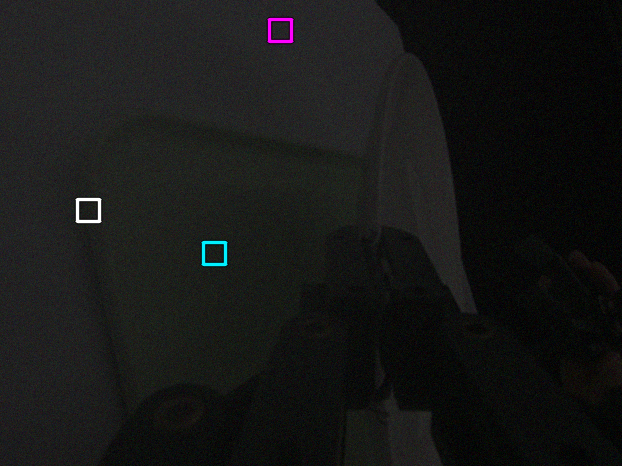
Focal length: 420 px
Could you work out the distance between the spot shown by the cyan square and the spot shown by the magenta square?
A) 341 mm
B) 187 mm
B)
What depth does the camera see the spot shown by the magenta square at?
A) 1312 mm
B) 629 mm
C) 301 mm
C)
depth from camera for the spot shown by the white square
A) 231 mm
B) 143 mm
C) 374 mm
B)
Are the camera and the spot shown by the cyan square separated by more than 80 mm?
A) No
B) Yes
B)
